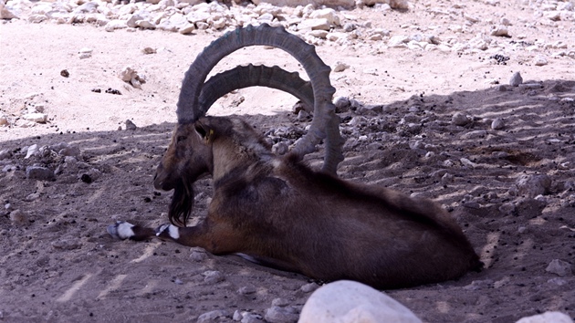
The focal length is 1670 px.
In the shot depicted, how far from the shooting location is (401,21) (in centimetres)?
2900

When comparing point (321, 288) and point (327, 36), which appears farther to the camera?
point (327, 36)

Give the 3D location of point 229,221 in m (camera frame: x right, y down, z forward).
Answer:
(-0.41, 0.43, 11.89)

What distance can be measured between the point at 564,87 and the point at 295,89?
8660mm

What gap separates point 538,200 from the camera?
13.6 meters

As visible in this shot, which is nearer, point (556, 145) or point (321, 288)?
point (321, 288)

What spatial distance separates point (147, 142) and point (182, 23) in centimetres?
925

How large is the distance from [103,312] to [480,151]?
7947 millimetres

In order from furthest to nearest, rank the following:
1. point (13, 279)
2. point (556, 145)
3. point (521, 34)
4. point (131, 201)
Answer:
point (521, 34) → point (556, 145) → point (131, 201) → point (13, 279)

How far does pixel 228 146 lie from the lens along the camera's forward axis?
1278 centimetres

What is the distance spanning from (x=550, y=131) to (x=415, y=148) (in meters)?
2.20

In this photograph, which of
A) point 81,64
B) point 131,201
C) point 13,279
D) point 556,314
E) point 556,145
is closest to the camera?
point 556,314

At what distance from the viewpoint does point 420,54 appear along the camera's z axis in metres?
25.8

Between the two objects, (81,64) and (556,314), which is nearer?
(556,314)

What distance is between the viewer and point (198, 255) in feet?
38.0

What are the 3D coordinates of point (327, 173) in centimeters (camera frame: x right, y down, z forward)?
(28, 9, 1174)

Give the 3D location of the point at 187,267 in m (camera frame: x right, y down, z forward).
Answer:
(-0.67, 0.71, 11.14)

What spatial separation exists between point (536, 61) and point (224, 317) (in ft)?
52.9

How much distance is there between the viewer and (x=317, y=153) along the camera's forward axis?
54.2 feet

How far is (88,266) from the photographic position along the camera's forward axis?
11008mm

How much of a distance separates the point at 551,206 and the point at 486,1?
63.8ft

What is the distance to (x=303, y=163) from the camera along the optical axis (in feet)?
39.5

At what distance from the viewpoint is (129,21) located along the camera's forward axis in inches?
1030
